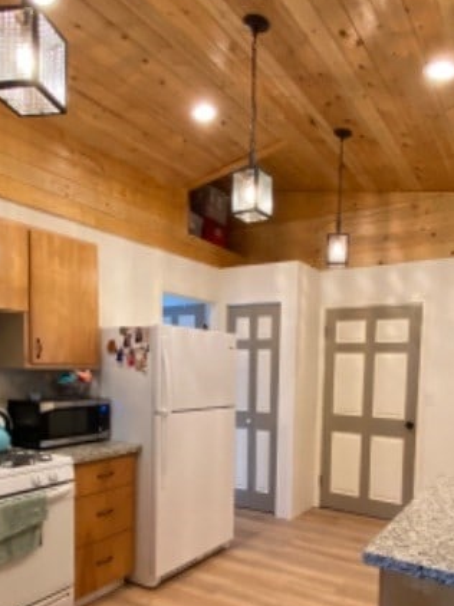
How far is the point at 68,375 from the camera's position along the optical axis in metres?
3.38

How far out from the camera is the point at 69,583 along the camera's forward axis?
256 cm

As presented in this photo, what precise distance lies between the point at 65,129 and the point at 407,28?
215 cm

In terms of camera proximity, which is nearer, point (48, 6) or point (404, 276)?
point (48, 6)

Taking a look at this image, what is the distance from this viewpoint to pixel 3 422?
116 inches

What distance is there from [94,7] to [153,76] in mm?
580

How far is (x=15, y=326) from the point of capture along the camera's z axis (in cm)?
306

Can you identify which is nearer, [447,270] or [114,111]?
[114,111]

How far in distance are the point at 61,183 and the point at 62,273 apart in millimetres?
716

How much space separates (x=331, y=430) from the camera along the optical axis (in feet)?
15.6

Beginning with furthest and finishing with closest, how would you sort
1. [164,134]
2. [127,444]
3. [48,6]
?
1. [164,134]
2. [127,444]
3. [48,6]

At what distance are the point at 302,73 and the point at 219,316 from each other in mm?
2427

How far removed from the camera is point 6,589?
2247 millimetres

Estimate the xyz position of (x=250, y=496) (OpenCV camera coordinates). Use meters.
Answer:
(0.23, 1.87, 4.63)

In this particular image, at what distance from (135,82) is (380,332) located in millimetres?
2777

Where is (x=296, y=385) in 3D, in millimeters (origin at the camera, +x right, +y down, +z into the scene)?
(638, 774, 4529)

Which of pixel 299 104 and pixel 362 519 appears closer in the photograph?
pixel 299 104

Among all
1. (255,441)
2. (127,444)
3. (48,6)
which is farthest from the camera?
(255,441)

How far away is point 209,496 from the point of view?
343cm

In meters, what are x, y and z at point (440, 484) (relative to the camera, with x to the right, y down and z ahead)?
(0.90, 0.77, 1.99)

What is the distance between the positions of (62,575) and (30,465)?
62 cm

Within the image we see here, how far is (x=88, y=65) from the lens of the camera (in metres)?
3.12

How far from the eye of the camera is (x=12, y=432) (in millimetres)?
2992
